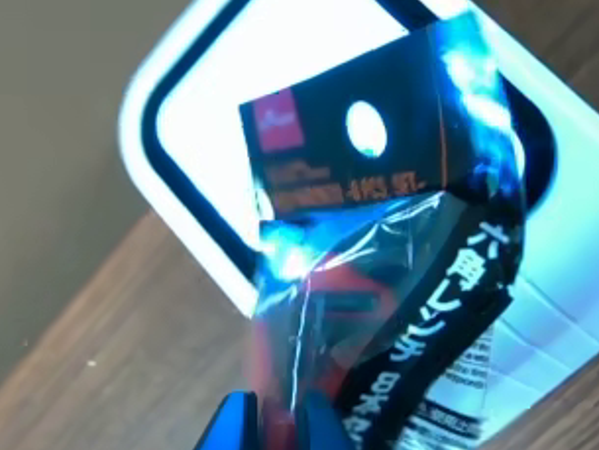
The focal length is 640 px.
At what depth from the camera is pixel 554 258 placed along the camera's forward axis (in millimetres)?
135

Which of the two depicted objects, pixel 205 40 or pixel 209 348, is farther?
pixel 209 348

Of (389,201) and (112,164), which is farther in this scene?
(112,164)

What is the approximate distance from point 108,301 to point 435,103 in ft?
0.725

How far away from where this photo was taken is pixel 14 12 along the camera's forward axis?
19.6cm

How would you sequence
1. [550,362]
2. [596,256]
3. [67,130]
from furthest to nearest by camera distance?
[67,130] → [550,362] → [596,256]

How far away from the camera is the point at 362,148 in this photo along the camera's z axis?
106 mm

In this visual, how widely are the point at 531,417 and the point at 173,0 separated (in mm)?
181

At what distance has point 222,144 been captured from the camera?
15.7 centimetres

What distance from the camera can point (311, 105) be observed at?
11.4 centimetres

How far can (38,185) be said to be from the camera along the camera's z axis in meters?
0.250

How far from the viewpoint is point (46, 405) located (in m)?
0.293

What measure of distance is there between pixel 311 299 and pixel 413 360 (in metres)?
0.018

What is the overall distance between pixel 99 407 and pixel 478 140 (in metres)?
0.231

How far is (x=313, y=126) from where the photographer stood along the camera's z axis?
0.113 meters

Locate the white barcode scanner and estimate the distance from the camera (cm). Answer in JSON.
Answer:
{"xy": [594, 217], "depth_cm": 13.2}

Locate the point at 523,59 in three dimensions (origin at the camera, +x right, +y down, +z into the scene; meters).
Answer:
(0.048, -0.035, 0.136)

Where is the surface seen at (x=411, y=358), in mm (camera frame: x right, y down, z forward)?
(17, 21, 100)
